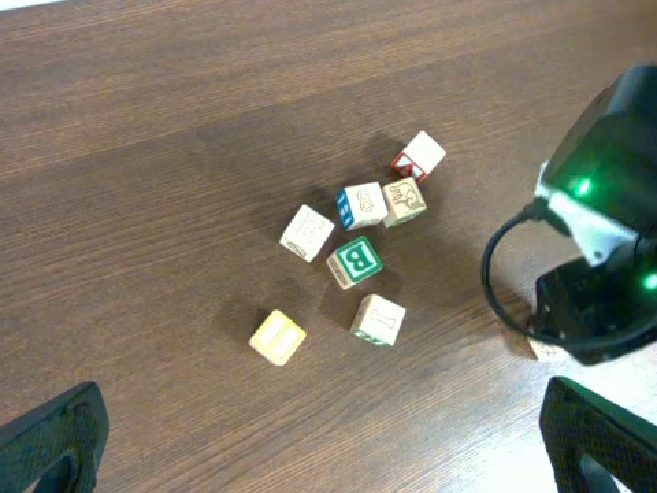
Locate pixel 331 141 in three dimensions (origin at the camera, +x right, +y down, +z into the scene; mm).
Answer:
(3, -96, 408)

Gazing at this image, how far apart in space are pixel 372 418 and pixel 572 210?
213 mm

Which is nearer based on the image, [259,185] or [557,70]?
[259,185]

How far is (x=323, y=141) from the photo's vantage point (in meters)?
0.406

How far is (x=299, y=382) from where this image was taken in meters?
0.346

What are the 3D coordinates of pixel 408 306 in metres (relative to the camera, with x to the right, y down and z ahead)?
(0.069, 0.051, 0.383)

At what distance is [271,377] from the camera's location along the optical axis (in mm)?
343

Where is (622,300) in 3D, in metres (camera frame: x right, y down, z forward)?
(0.182, 0.034, 0.274)

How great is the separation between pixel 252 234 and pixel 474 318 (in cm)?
20.7

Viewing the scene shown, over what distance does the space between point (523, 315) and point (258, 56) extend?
343mm

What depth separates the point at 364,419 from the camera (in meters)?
0.350

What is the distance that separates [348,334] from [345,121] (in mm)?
197

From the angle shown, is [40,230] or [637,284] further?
[40,230]

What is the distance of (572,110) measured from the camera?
0.486 metres

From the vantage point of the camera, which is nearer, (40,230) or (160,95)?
(40,230)

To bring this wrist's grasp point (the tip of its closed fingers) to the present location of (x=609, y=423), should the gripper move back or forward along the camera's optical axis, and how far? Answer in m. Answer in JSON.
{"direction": "back", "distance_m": 0.022}

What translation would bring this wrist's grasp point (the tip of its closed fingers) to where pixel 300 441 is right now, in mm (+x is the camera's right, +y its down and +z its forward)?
(-20, 114, 240)

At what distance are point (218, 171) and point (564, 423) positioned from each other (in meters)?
0.336

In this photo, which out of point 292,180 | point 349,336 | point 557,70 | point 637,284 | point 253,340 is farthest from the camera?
point 557,70

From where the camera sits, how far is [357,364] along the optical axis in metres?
0.360

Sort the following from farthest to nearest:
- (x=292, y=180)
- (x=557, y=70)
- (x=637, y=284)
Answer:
(x=557, y=70) > (x=292, y=180) > (x=637, y=284)

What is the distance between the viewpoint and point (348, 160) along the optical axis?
1.332 ft

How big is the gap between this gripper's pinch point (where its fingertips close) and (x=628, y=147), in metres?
0.184

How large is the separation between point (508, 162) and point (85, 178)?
38.7cm

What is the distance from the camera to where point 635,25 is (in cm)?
54.7

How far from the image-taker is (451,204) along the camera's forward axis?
0.419 metres

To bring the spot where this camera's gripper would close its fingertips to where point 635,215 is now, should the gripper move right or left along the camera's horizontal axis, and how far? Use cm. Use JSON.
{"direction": "right", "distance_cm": 14.8}
